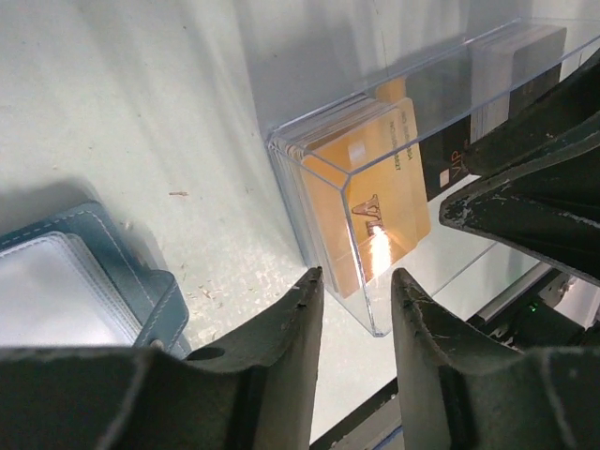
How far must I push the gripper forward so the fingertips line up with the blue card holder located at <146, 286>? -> 9 millimeters
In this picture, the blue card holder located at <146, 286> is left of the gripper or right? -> Left
